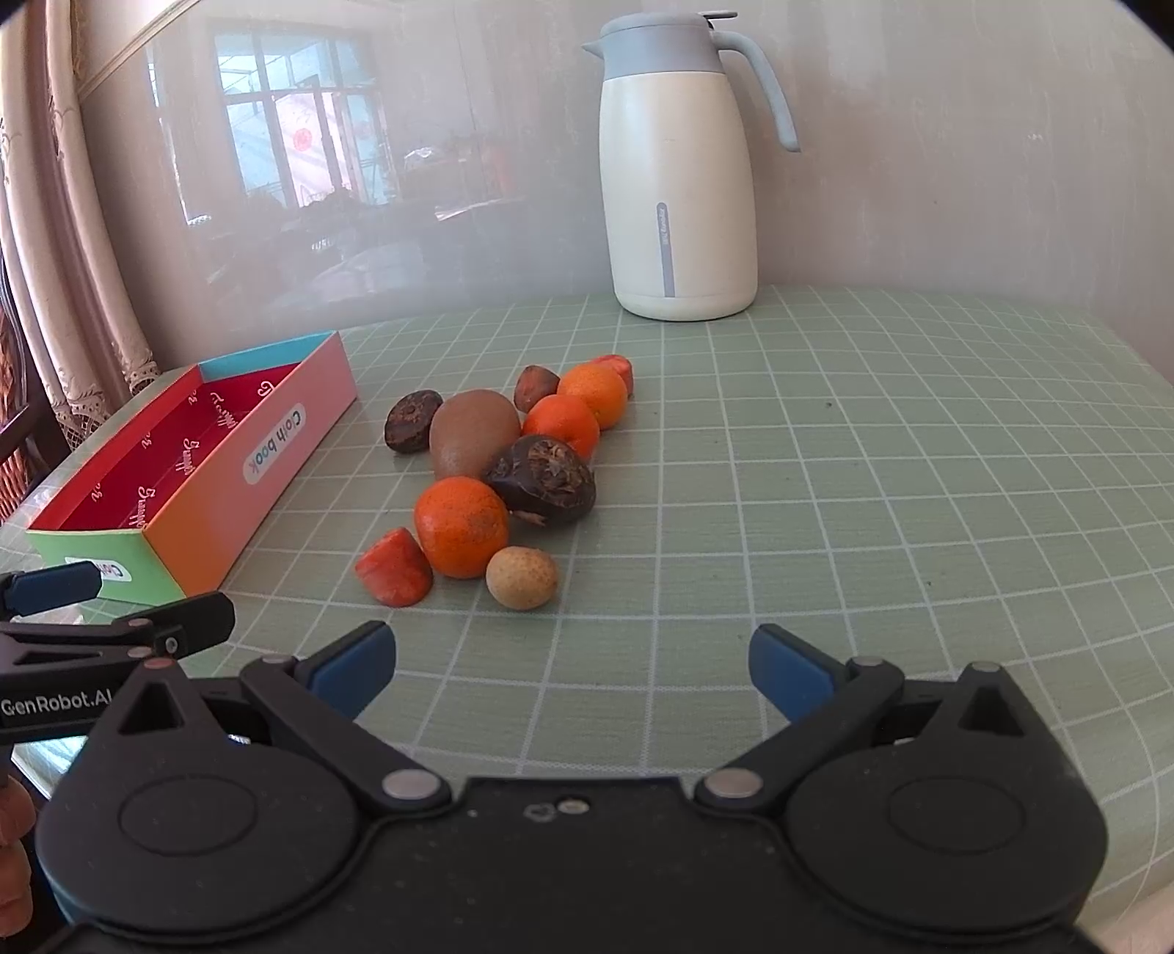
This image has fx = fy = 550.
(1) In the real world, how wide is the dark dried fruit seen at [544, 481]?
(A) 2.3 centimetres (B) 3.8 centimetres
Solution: B
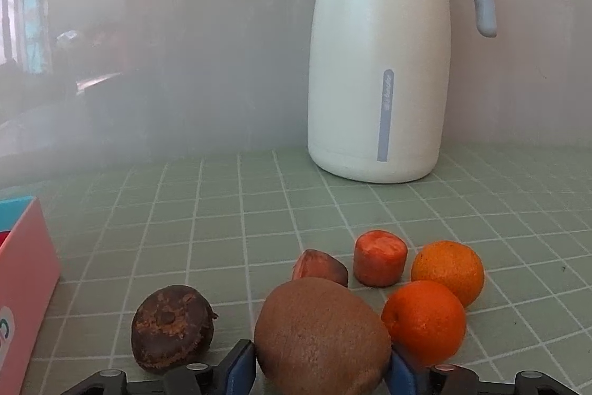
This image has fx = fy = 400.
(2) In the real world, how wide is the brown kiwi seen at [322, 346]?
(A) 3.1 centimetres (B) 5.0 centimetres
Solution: B
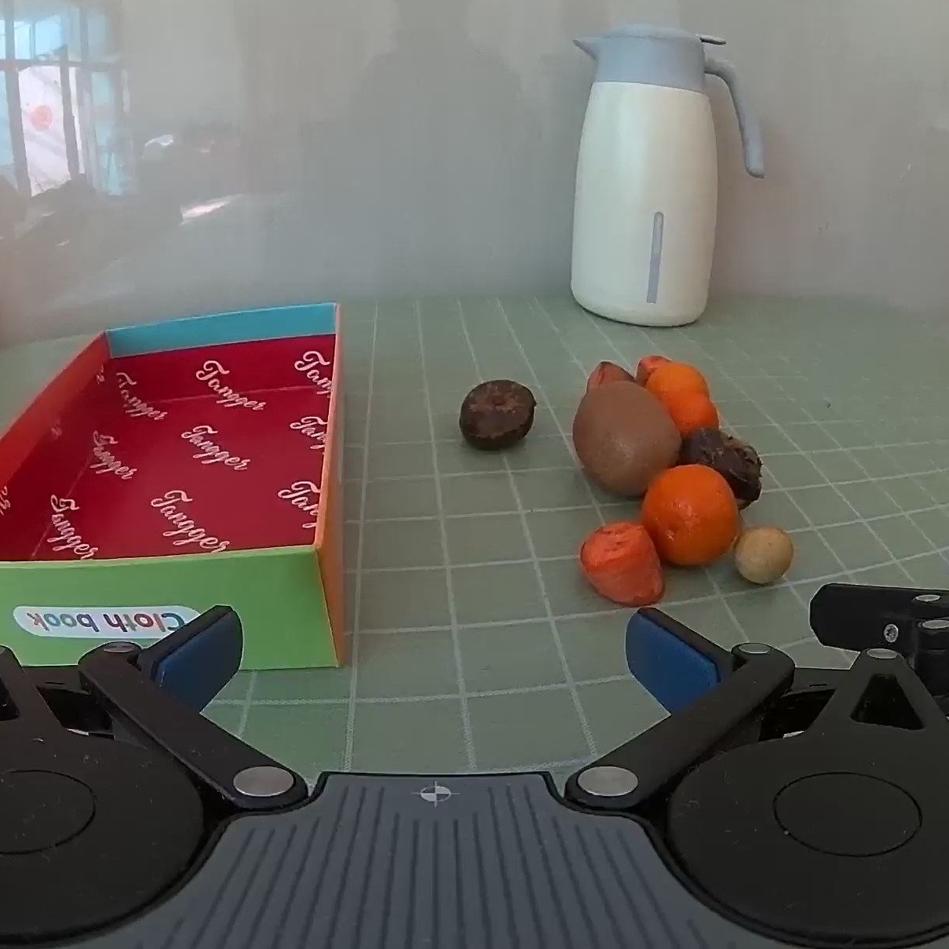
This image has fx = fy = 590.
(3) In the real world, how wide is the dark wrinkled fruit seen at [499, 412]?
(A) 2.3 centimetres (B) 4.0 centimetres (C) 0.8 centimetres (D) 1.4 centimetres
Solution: B
